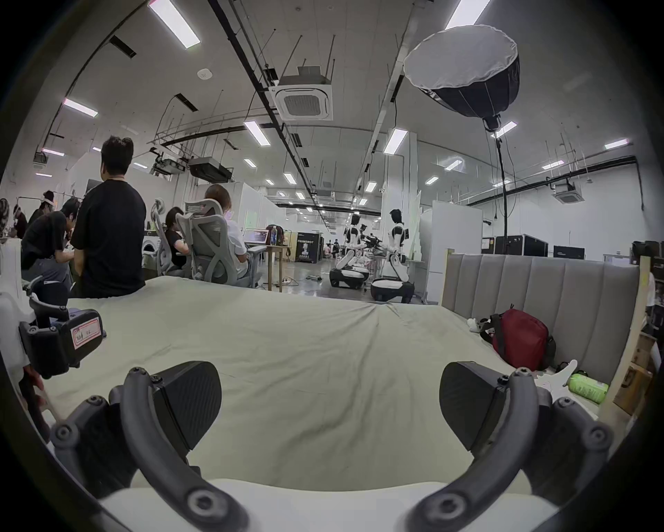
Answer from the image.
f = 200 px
Which one is deeper in the image, point (317, 150) or point (381, 324)? Tell me briefly. The farther one is point (317, 150).
Not the pixel distance, the real one: how far is point (317, 150) from point (388, 404)? No need to be exact. Tell me briefly. About 298 inches.
Which of these is closer to the viewer: point (388, 404) or point (484, 189)? Tell me briefly. Pretty sure it's point (388, 404).
What's the range from the camera to point (244, 404)? No need to be exact. Tell me briefly. Approximately 11 inches.
what is distance between point (481, 222) and point (484, 189)
No need to be exact. Tell me briefly. Straight line: 201 inches.
